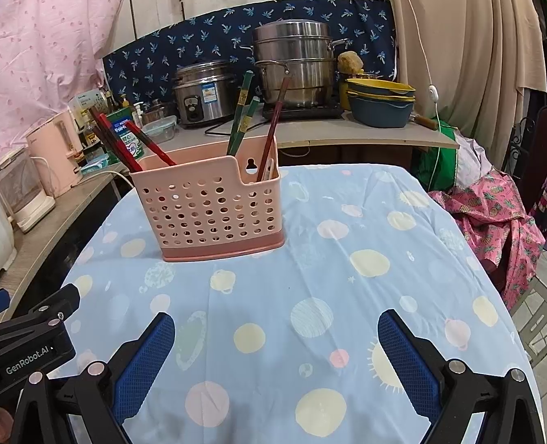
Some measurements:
range the surface at <208, 419> to the surface at <250, 203>: 24.7 cm
the surface at <308, 345> ↔ the surface at <357, 239> distance: 17.9 cm
Euclidean distance the surface at <329, 71> to the surface at <194, 179>: 72.6 cm
depth to the surface at <250, 203>: 31.0 cm
